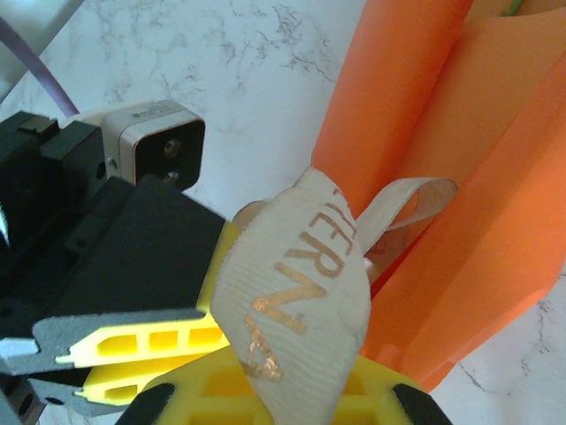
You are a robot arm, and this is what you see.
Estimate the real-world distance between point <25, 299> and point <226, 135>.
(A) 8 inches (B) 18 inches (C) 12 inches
(A)
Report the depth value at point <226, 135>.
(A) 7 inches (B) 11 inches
(B)
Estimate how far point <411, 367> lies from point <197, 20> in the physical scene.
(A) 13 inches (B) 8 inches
(A)
